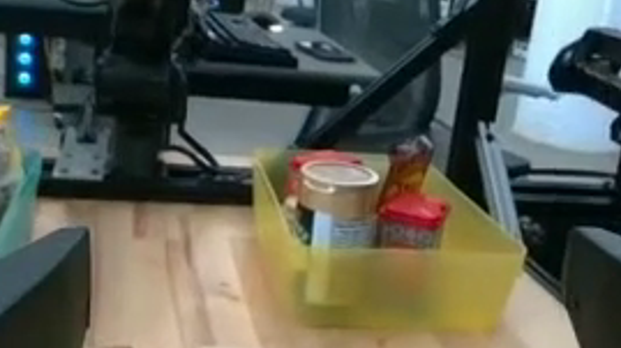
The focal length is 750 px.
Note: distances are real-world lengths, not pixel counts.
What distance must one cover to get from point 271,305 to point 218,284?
51mm

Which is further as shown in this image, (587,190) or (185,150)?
(587,190)

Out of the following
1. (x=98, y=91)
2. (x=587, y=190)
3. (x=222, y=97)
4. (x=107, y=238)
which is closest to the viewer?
(x=107, y=238)

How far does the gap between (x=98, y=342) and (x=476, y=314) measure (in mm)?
282

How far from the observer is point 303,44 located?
4.847ft

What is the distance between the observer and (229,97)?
1263 millimetres

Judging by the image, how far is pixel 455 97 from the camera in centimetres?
82.8

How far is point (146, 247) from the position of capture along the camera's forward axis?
661 millimetres

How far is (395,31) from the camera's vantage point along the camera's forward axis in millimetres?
2315

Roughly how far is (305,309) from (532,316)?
0.19 meters

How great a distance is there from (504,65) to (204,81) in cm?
57.0

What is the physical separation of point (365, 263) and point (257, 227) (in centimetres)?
19.6

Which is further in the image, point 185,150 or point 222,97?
point 222,97

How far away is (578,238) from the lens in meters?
0.11

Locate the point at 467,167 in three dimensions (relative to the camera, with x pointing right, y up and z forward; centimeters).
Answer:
(17.0, 0.9, 83.3)

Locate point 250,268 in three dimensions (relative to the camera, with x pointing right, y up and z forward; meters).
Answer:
(-0.053, -0.080, 0.646)

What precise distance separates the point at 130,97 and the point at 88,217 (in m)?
0.12

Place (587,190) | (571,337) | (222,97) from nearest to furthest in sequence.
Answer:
(571,337) → (587,190) → (222,97)

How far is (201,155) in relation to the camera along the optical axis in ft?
2.73

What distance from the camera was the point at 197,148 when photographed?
2.726 feet

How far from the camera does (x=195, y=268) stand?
63.3 cm

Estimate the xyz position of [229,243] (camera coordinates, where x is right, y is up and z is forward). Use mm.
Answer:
(-75, -63, 689)

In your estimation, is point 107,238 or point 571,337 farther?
point 107,238
